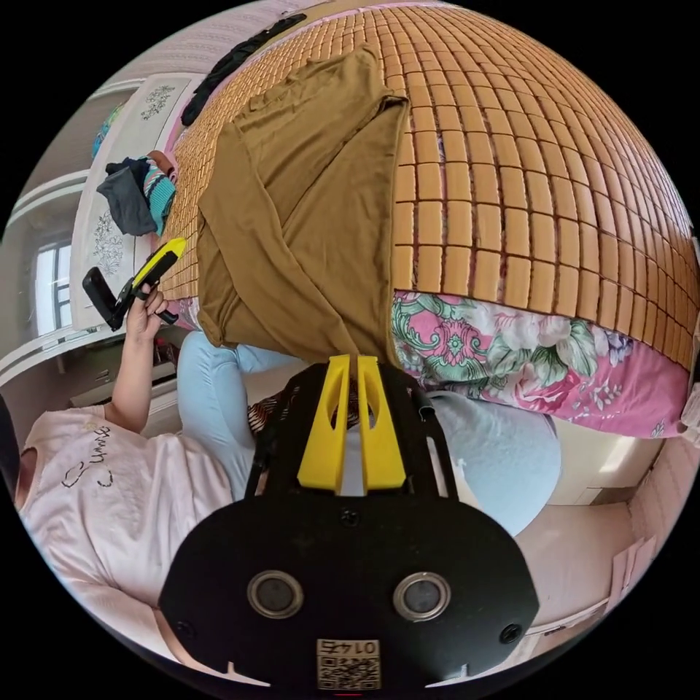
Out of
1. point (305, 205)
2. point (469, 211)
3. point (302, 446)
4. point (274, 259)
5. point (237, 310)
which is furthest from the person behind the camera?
point (237, 310)

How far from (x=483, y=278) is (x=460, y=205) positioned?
0.206ft

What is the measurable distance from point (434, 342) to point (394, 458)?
0.13 meters

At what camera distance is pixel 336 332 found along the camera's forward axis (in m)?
0.21

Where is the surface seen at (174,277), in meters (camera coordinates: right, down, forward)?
(-0.553, -0.249, 0.468)

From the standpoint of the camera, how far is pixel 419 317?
0.565 feet

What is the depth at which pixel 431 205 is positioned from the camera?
133mm

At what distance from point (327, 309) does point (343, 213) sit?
99 millimetres

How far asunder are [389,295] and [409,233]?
2.23 inches

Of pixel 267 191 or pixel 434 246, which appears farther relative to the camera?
pixel 267 191

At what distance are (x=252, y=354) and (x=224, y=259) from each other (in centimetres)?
30.7

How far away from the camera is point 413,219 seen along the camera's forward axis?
0.473 ft

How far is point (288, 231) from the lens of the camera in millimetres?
211

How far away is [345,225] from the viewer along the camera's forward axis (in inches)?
6.90

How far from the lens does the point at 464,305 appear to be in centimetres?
15.0

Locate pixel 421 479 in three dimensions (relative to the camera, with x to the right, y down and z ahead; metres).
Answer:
(0.022, 0.039, 0.057)

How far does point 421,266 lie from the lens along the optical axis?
0.506 feet

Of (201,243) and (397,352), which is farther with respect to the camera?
(201,243)

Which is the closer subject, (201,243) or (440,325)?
(440,325)

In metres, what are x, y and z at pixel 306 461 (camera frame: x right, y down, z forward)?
(-0.015, 0.035, 0.063)

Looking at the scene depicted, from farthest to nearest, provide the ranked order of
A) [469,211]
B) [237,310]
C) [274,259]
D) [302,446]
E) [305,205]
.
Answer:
1. [237,310]
2. [274,259]
3. [305,205]
4. [469,211]
5. [302,446]

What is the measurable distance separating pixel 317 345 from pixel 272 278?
10.8 cm

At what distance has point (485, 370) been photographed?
155mm
